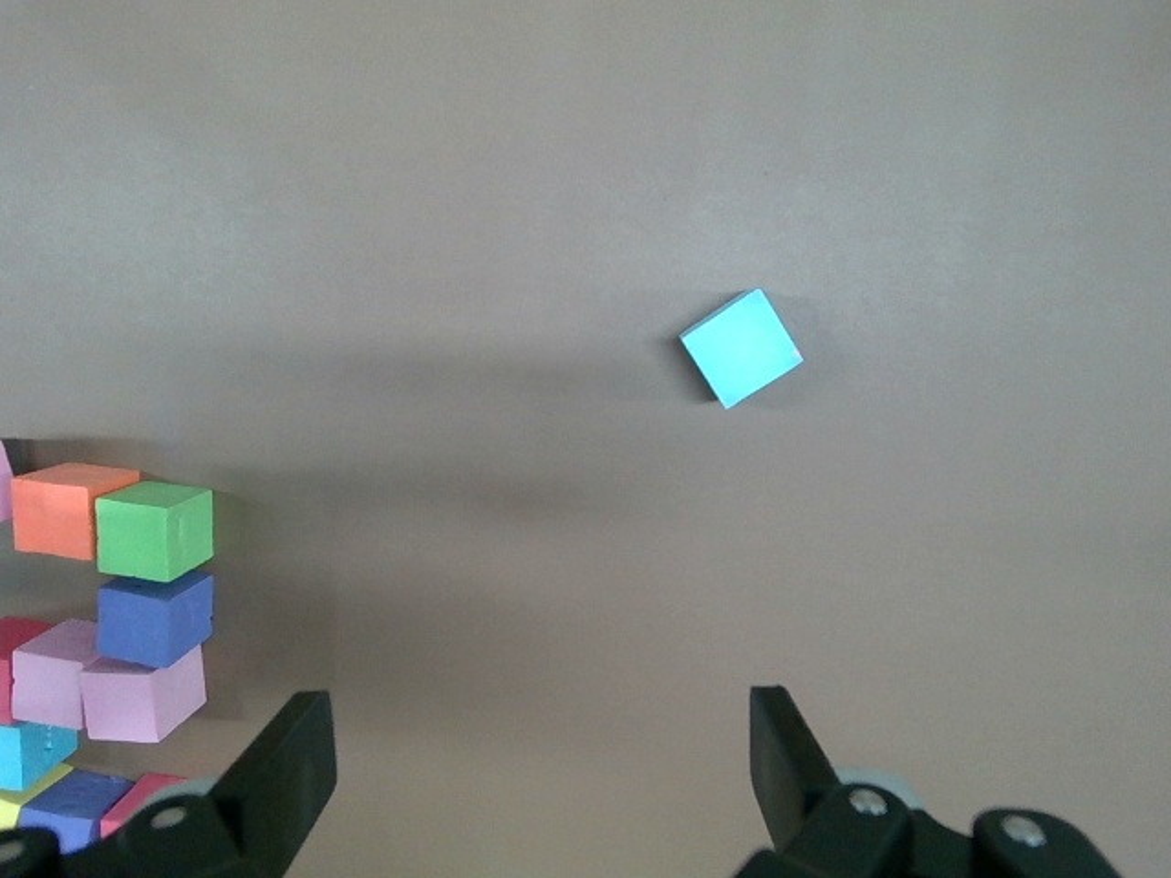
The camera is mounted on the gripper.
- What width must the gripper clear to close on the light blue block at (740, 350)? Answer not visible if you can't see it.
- 6.4 centimetres
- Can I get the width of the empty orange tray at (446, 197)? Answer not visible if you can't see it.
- not visible
